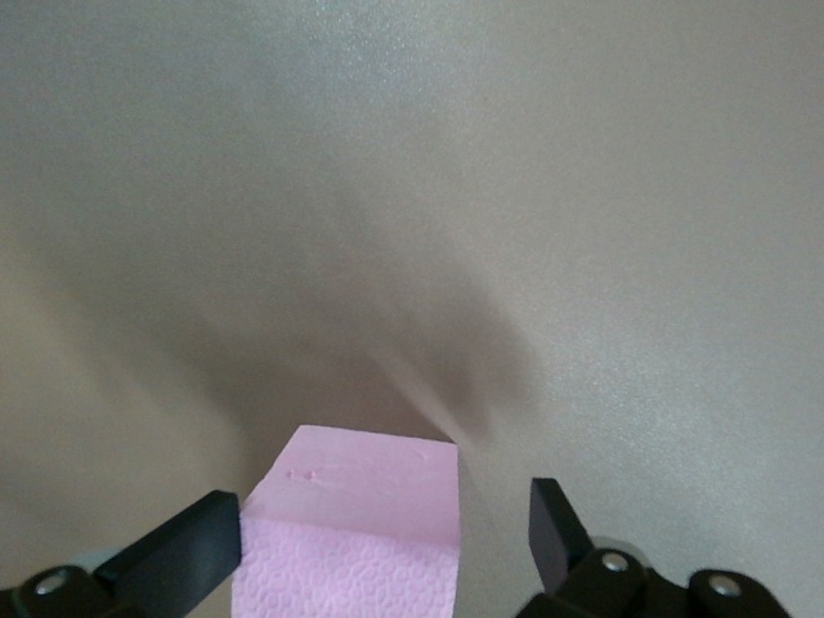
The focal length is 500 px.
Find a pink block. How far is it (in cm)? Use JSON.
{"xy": [350, 524], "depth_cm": 13.2}
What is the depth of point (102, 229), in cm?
18.4
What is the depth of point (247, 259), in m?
0.181
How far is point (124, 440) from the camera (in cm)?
19.7
